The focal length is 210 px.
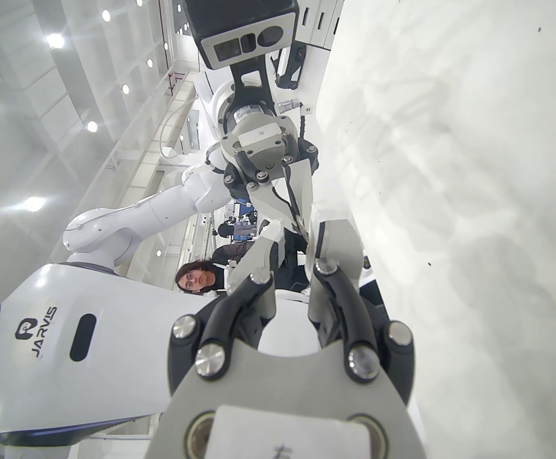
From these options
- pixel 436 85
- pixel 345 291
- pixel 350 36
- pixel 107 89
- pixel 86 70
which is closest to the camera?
pixel 345 291

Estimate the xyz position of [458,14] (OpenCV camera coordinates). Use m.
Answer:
(0.154, -0.176, 0.155)

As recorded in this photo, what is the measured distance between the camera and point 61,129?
117.46 inches

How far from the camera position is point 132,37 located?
402.2 centimetres

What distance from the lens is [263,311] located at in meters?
0.089

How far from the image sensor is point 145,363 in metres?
0.336

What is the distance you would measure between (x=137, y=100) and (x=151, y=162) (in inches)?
57.08

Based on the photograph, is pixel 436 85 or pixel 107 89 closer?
pixel 436 85

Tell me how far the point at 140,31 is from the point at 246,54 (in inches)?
256.70

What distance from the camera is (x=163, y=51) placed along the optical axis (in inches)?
200.86

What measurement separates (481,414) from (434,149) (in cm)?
21.7

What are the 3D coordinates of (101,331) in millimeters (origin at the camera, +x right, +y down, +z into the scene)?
(-299, 189, 321)

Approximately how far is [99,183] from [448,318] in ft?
17.716

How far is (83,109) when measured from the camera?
10.841 feet

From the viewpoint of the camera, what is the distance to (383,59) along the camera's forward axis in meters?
0.263

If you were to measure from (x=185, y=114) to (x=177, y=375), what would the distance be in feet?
21.657

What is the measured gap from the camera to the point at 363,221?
0.991 feet

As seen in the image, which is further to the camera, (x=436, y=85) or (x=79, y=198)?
(x=79, y=198)

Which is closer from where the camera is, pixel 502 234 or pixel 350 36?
pixel 502 234

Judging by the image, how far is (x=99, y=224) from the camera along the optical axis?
450 millimetres

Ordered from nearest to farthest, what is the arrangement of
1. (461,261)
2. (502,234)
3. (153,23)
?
(502,234) → (461,261) → (153,23)

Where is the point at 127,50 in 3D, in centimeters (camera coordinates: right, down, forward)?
(-321.8, -355.8, 400.0)
